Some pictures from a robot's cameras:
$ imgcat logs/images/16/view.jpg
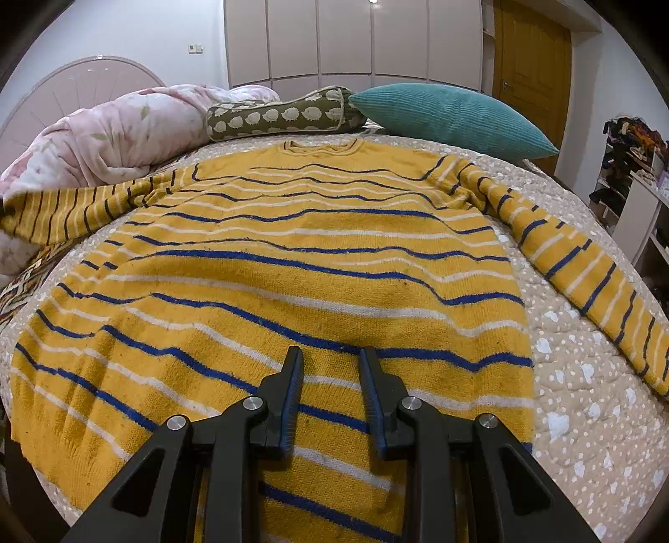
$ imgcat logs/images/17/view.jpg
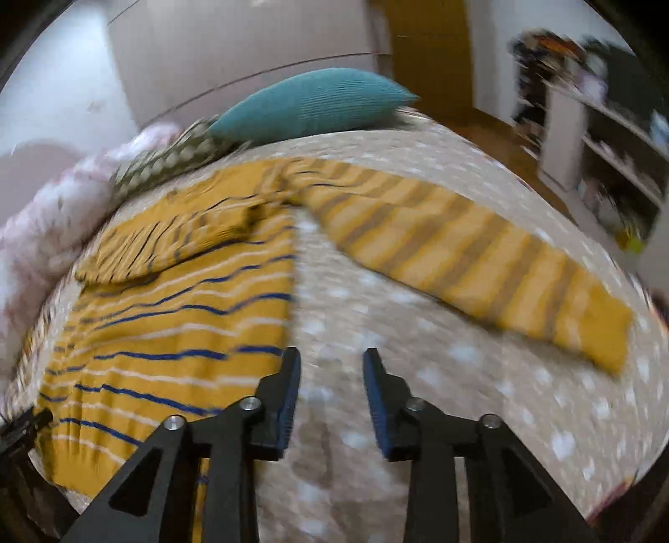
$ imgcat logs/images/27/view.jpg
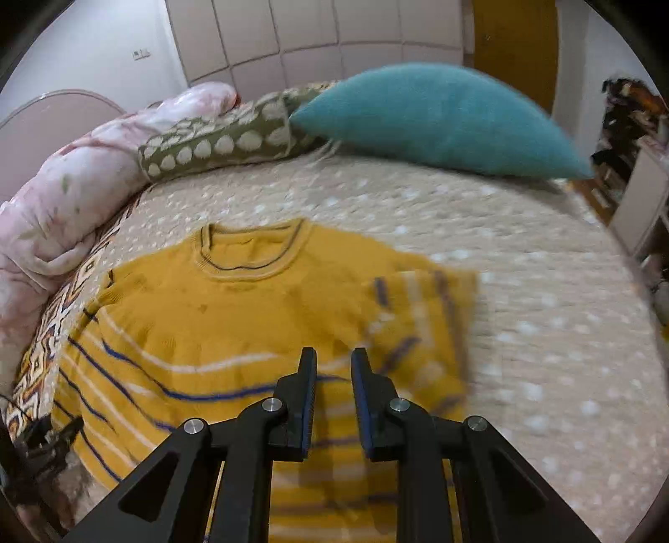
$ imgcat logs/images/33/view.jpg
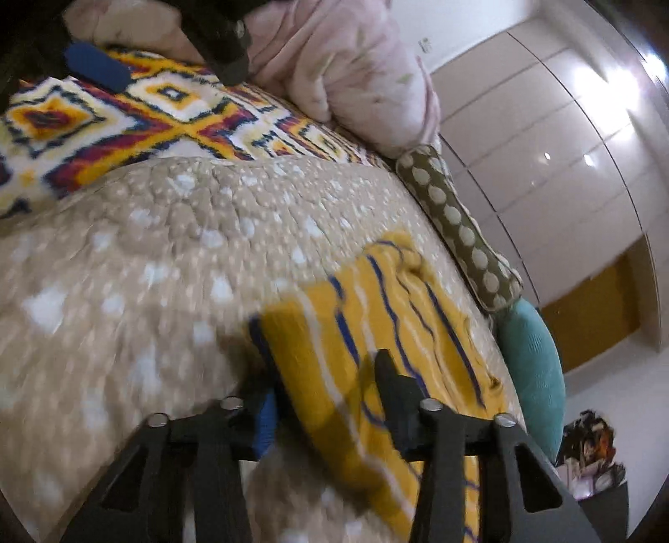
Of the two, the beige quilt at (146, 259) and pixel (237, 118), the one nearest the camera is the beige quilt at (146, 259).
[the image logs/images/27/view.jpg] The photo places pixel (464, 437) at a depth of 0.062 meters.
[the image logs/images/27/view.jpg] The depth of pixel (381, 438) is 0.067 meters.
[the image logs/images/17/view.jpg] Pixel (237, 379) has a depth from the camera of 0.146 meters.
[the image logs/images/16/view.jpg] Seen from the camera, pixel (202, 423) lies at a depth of 0.069 meters.
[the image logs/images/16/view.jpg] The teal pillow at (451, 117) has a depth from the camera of 0.360 meters.
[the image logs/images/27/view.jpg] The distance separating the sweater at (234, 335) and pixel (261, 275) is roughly 0.073 meters.
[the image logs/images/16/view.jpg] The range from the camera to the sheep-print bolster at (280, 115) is 0.480 meters.
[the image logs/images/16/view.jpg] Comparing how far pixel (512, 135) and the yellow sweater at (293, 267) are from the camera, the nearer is the yellow sweater at (293, 267).
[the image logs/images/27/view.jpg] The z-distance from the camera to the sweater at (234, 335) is 0.168 meters.
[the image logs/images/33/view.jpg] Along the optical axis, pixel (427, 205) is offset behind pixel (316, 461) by 0.394 meters.
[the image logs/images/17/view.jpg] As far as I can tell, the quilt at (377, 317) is 0.172 meters from the camera.
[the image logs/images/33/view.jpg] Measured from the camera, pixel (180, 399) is 0.075 meters away.
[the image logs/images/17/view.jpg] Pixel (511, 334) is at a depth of 0.139 meters.
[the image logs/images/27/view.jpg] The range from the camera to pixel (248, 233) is 0.271 meters.
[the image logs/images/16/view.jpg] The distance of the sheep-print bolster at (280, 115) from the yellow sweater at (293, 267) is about 0.515 meters.
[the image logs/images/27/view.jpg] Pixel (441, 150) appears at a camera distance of 0.268 meters.
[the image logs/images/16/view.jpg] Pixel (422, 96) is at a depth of 0.366 meters.
